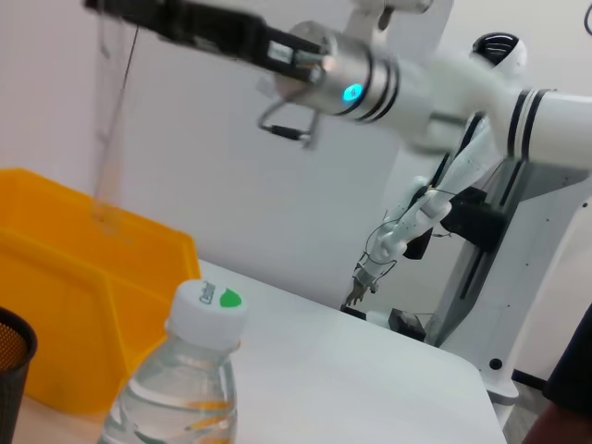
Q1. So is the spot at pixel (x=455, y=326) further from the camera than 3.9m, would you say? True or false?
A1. False.

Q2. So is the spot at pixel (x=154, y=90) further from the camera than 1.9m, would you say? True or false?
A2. False.

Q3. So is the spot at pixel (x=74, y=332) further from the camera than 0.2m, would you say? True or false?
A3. True.

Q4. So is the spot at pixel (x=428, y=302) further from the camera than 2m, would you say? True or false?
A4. True.

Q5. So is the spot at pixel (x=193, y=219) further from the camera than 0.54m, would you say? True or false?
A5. True.

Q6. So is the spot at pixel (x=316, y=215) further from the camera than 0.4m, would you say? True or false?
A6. True.

